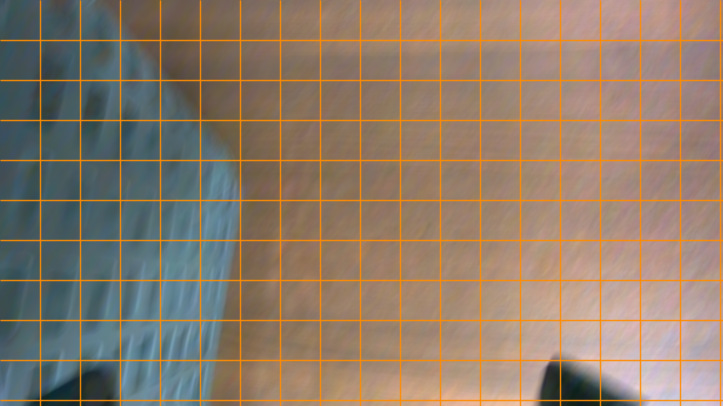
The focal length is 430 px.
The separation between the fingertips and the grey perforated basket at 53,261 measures 4.8 inches.
